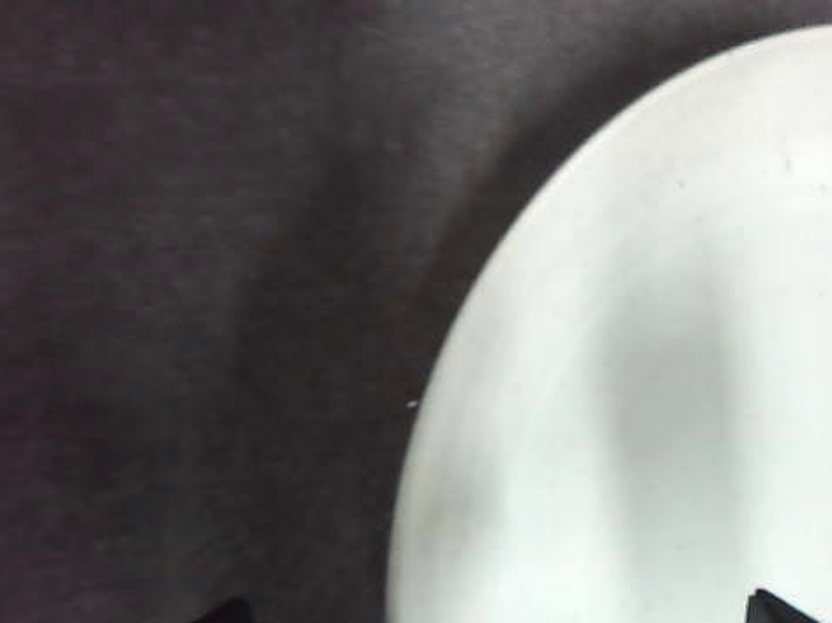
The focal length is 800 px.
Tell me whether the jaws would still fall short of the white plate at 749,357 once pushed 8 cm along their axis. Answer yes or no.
no
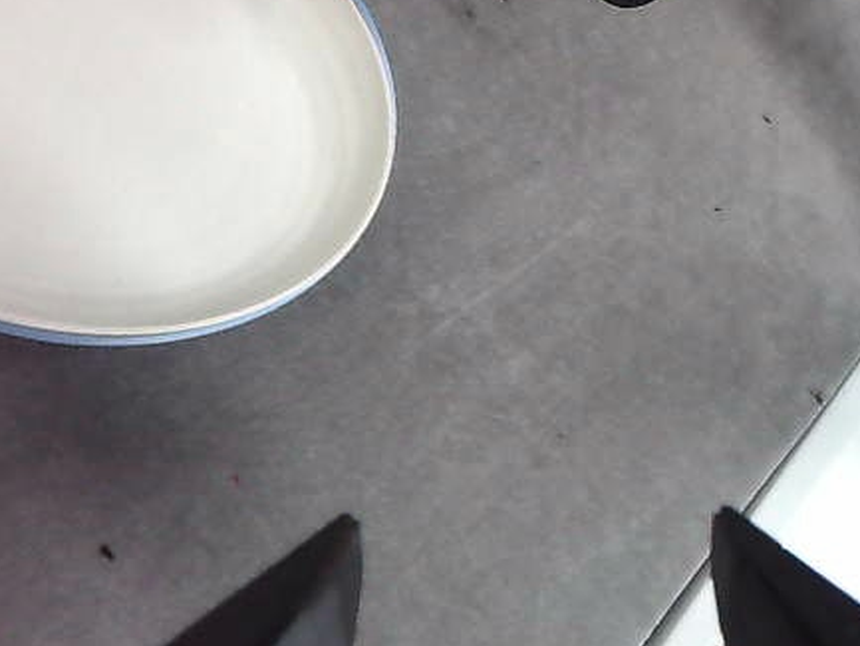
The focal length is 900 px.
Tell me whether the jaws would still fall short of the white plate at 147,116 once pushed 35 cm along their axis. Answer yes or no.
no
